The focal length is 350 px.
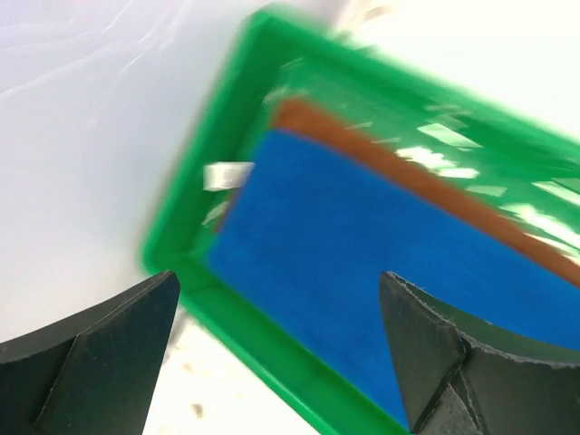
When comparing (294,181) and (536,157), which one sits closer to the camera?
(536,157)

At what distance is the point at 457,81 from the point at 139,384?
0.962 feet

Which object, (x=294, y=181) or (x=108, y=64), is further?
(x=294, y=181)

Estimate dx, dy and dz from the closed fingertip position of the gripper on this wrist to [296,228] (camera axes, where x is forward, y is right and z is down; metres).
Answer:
(0.148, 0.009, -0.017)

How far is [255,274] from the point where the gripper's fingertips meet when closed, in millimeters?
168

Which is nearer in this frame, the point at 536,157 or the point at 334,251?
the point at 536,157

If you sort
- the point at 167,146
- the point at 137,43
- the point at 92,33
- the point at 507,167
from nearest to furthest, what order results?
the point at 92,33 → the point at 137,43 → the point at 507,167 → the point at 167,146

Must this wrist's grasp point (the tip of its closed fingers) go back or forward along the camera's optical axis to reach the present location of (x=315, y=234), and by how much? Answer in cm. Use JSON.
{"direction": "forward", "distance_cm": 14.1}

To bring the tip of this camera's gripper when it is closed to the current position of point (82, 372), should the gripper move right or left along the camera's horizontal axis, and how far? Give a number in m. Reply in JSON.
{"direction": "left", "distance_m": 0.041}

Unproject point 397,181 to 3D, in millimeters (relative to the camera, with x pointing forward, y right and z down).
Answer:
(275, 79, -30)

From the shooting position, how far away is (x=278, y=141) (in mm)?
308

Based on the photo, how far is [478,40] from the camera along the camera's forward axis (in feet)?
0.895

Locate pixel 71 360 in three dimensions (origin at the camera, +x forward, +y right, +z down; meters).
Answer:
(0.077, -0.049, 0.031)

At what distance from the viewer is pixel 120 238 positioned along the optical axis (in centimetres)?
32.4

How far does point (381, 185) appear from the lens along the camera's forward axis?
0.272 metres

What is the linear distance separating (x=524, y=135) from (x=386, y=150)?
0.332 ft

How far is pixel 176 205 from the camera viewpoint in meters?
0.311

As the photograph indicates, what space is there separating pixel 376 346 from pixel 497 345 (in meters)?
0.205

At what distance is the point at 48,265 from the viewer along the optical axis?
27.6cm

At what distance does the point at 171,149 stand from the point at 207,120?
44 mm

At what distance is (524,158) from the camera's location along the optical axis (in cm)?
23.4

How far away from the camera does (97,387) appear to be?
0.285 ft

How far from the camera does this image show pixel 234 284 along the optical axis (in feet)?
1.058

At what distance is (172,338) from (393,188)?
0.291m

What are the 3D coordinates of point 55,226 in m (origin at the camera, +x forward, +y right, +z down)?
(0.262, -0.180, 0.004)

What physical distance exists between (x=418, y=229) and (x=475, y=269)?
0.046 m

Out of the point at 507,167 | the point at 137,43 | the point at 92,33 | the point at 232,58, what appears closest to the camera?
the point at 92,33
